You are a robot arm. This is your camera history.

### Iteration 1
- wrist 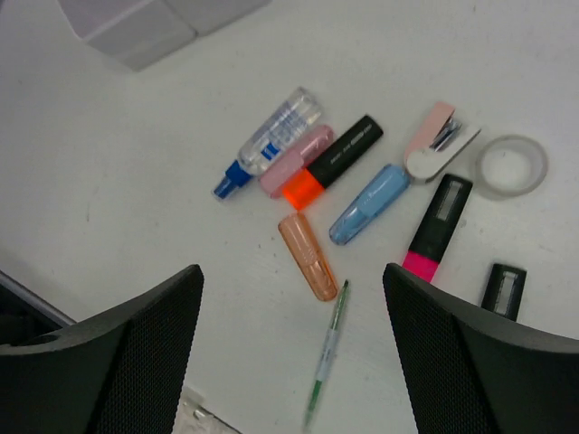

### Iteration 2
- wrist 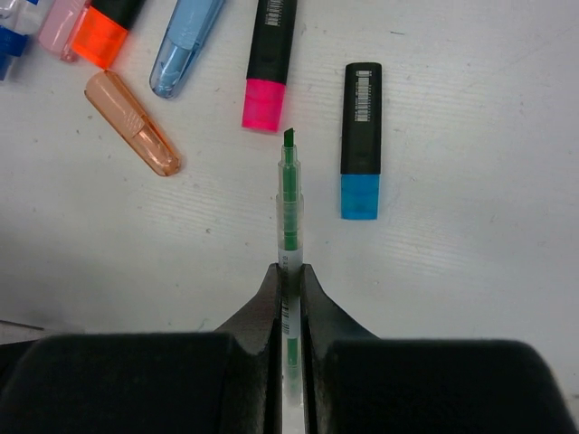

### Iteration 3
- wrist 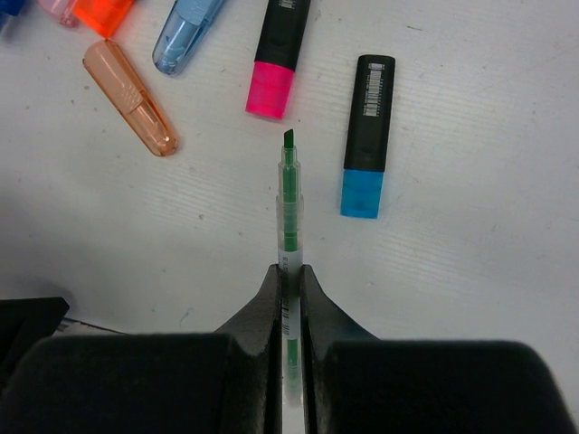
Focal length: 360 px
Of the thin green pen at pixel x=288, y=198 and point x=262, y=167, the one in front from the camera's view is the thin green pen at pixel x=288, y=198.
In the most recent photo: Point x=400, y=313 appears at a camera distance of 269 mm.
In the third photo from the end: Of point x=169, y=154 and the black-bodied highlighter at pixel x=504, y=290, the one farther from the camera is point x=169, y=154.
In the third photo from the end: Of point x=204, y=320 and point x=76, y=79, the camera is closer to point x=204, y=320.
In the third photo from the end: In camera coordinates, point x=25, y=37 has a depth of 457 mm.
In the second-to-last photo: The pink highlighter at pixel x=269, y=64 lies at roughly 231 mm from the camera.
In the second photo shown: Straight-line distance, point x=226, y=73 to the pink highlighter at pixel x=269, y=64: 37 mm.
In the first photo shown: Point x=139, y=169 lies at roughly 396 mm from the camera.
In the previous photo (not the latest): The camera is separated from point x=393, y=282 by 272 mm.
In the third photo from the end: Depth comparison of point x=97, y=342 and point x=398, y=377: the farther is point x=398, y=377.
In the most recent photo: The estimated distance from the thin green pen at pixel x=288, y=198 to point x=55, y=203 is 240 mm.
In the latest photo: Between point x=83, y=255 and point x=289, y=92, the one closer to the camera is point x=289, y=92.
